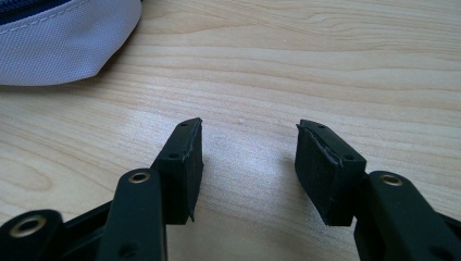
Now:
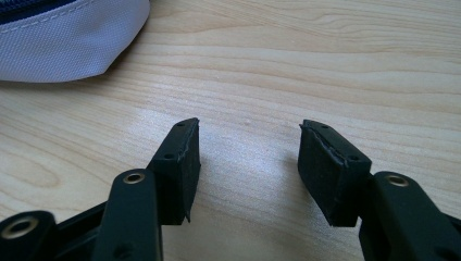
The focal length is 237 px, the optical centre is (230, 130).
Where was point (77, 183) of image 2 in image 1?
[71, 186]
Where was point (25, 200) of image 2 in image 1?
[17, 204]
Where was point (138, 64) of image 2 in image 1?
[130, 66]
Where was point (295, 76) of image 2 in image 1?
[287, 75]
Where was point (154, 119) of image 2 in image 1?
[148, 120]
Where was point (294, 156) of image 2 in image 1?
[288, 154]
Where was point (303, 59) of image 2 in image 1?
[295, 58]
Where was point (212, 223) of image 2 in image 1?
[206, 223]
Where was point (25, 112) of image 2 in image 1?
[17, 116]
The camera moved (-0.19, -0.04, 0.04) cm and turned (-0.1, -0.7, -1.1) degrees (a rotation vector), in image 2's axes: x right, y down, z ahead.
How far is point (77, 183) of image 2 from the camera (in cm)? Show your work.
Same point in image 1: (71, 186)
Lens distortion: small
Corrected for the turn = (71, 186) rotated by (0.1, 0.7, 1.1) degrees = (74, 182)
Shift in x = 74 - 77 = -3 px, too small to triangulate
Depth by eye ≈ 10.4 cm
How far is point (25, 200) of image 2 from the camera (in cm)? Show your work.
Same point in image 1: (17, 204)
Lens distortion: small
Corrected for the turn = (17, 204) rotated by (0.1, 0.7, 1.1) degrees = (21, 199)
Shift in x = 21 - 25 = -4 px, too small to triangulate
Depth by eye ≈ 10.1 cm
